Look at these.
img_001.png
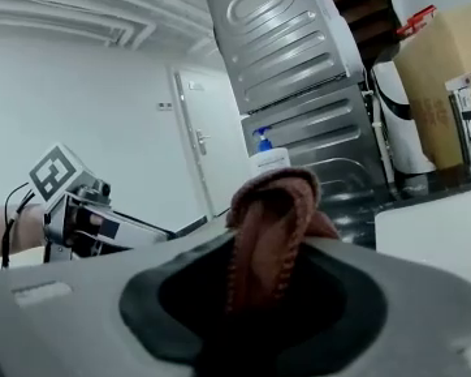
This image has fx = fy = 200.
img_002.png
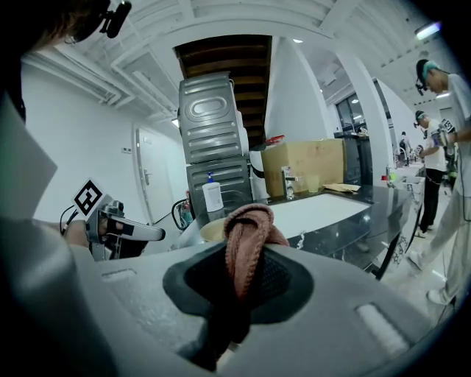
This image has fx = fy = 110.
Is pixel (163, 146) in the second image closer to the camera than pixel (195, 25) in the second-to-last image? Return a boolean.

false

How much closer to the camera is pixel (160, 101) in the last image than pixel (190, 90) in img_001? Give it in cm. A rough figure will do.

84 cm

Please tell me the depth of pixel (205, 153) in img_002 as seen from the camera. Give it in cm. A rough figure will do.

86 cm

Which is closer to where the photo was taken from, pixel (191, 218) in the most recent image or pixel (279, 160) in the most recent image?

pixel (279, 160) in the most recent image

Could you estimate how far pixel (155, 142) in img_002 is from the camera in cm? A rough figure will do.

229 cm

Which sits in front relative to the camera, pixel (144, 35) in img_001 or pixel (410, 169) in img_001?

pixel (410, 169) in img_001

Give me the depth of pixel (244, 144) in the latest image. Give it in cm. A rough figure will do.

89 cm

